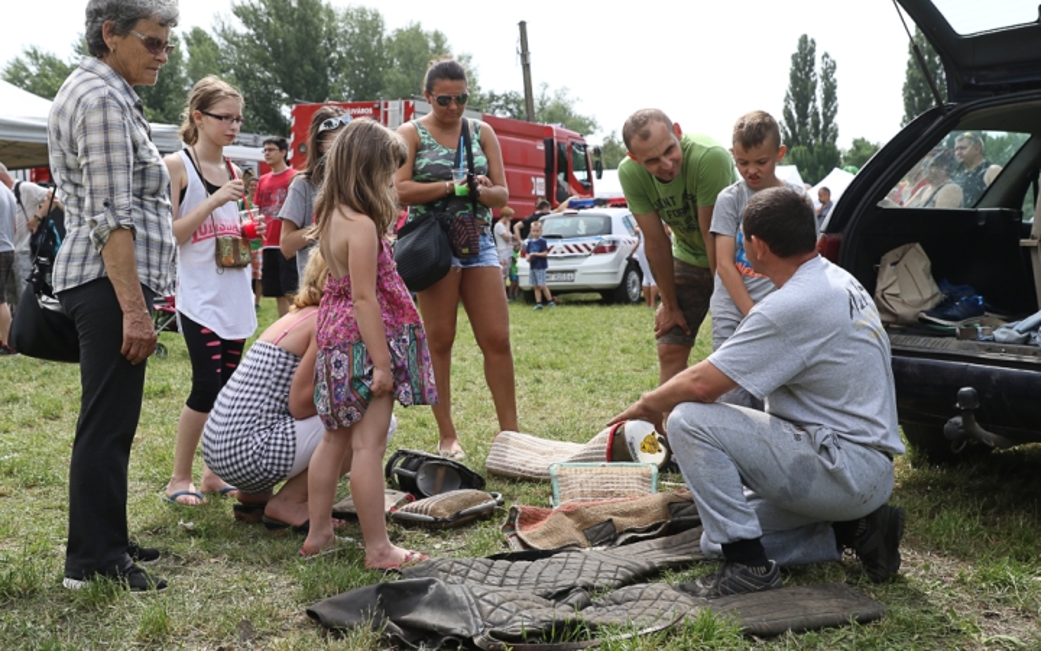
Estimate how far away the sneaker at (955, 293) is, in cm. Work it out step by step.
Edges: (941, 292), (976, 292)
True size parallel to the image plane ≈ 17.4 cm
Size in the image = 976 - 941 = 35 px
Focal length ≈ 990 px
Distance = focal length · true size / size in the image = 990 · 17.4 / 35 = 492.2 cm
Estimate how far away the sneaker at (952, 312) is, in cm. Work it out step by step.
Edges: (919, 319), (983, 300)
True size parallel to the image plane ≈ 31.4 cm
Size in the image = √((983 - 919)² + (319 - 300)²) = 67 px
Distance = focal length · true size / size in the image = 990 · 31.4 / 67 = 464.0 cm
